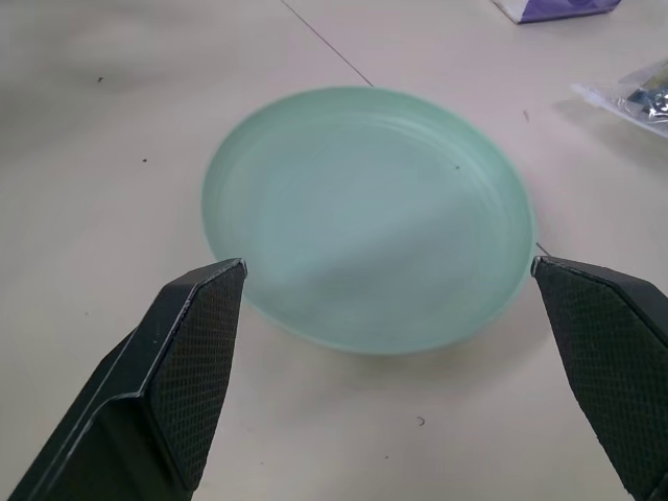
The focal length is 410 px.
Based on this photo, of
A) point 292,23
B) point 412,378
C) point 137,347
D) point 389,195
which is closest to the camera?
point 137,347

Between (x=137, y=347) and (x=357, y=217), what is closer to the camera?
(x=137, y=347)

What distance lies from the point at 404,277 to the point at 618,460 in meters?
0.176

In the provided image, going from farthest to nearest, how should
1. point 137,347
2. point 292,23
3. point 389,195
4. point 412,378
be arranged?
point 292,23 → point 389,195 → point 412,378 → point 137,347

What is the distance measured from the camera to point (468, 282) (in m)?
0.244

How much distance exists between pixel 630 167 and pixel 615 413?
0.349 metres

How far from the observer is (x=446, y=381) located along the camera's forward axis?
0.211 m

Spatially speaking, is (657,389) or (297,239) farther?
(297,239)

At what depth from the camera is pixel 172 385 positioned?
63mm

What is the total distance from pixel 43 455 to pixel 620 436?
9.1 centimetres

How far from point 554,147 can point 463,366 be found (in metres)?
0.230

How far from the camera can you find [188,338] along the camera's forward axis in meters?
0.069

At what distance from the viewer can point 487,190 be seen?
0.284 m

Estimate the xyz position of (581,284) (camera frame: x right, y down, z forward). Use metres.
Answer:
(0.052, 0.007, 0.083)

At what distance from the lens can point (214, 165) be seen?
264 millimetres

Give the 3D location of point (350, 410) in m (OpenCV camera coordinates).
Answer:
(0.011, 0.077, 0.197)

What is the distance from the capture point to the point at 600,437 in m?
0.077

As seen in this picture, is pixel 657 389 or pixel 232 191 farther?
pixel 232 191

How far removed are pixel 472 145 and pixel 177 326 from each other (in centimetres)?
28.3

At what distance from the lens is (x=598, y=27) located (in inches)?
18.77

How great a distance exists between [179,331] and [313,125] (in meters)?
0.262

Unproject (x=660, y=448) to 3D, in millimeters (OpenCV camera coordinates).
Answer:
(52, 31, 64)

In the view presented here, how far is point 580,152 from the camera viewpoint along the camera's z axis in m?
0.344
